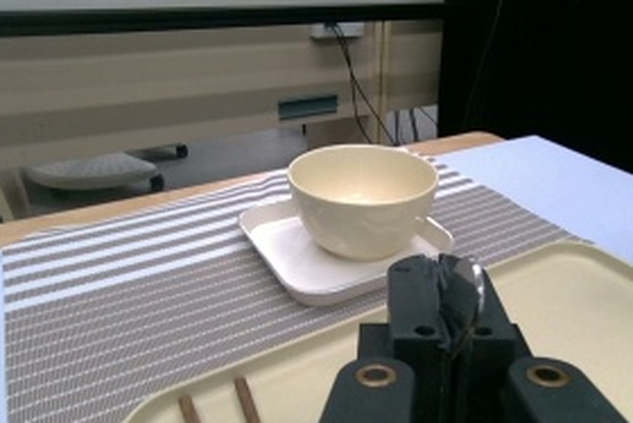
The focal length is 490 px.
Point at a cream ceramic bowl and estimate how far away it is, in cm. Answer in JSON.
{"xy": [362, 184], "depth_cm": 44.6}
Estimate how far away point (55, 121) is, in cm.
125.1
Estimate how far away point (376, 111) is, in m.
1.74
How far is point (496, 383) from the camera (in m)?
0.08
